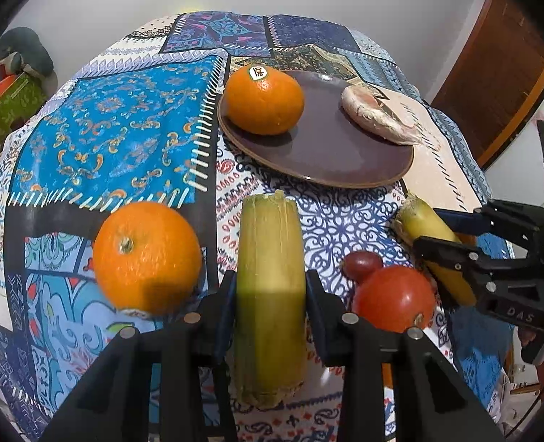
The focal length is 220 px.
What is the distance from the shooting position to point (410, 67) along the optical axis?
121.9cm

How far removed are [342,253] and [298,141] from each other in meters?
0.099

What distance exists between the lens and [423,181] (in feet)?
0.626

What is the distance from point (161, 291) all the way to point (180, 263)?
0.64 inches

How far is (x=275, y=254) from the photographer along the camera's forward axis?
4.01 inches

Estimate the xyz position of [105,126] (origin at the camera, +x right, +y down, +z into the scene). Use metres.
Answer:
(-0.158, -0.089, 0.151)

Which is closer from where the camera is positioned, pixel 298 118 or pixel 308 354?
pixel 308 354

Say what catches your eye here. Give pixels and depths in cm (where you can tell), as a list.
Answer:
- tomato (394, 298): 9.2 cm
- wooden door (488, 82)
- red grape (362, 265): 12.6 cm

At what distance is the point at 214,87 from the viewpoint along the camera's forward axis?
213 millimetres

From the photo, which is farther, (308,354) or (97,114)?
(97,114)

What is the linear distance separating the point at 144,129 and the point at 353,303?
0.701 feet

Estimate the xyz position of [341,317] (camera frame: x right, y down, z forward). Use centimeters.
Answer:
(2.6, 3.7, 7.6)

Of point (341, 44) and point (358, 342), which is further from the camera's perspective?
point (341, 44)

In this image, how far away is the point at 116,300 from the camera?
8.1 cm

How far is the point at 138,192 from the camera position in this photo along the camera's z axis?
143 millimetres

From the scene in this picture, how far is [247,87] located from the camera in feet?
0.439

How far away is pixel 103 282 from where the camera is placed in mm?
80

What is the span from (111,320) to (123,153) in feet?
0.437
